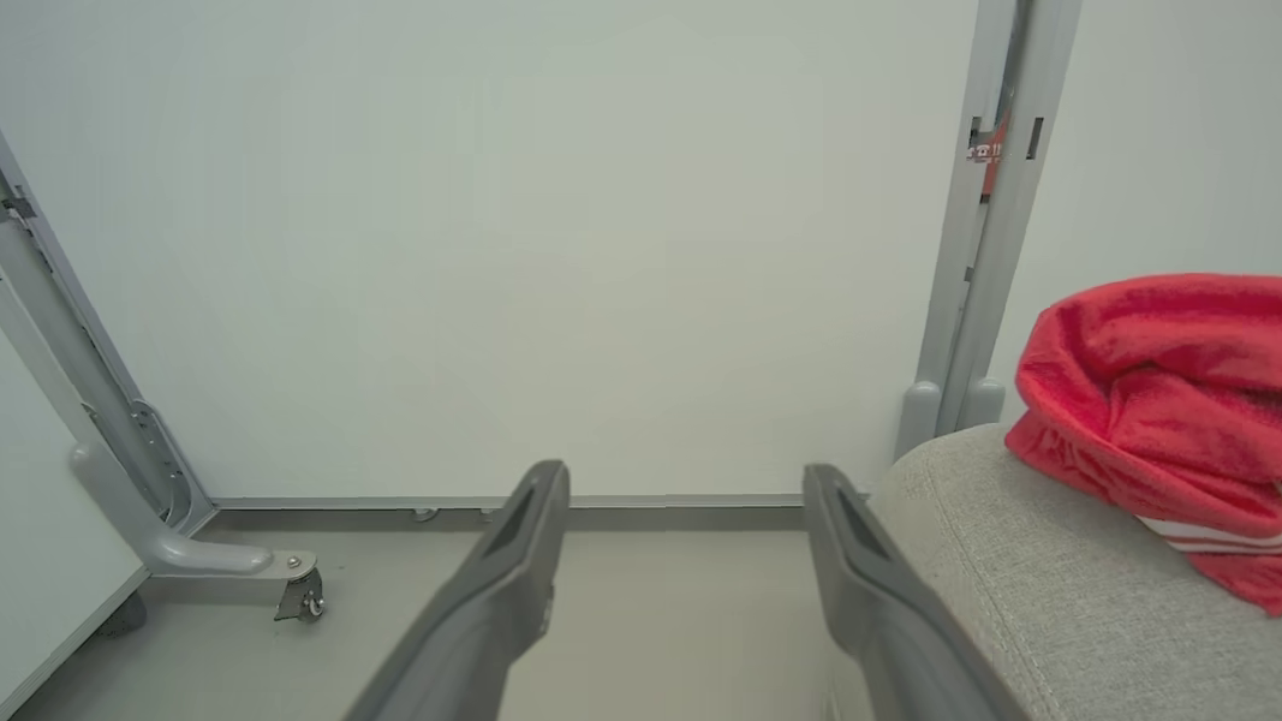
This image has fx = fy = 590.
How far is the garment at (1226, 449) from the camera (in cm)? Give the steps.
Real size ≈ 13.4 cm
Edges: (1217, 582), (1238, 276)
Apparent size = √((1238 − 1217)² + (582 − 276)²) = 307 px
Depth = focal length × real size / apparent size = 590 × 13.4 / 307 = 25.8 cm
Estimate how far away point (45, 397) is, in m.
0.549
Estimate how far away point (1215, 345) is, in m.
0.242
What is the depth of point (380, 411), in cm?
67.6
